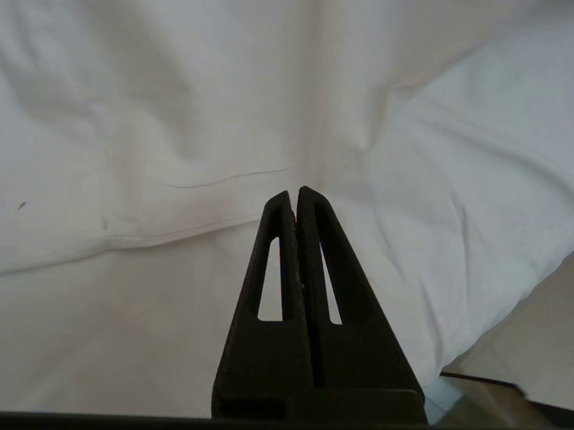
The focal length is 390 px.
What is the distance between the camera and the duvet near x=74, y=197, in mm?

Approx. 139 mm

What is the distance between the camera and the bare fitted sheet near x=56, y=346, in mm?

Approx. 127 mm

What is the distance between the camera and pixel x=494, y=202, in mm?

Approx. 200 mm

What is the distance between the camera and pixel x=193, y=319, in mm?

Approx. 143 mm

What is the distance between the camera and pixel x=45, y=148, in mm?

Approx. 142 mm

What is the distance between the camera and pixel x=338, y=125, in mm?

Approx. 171 mm

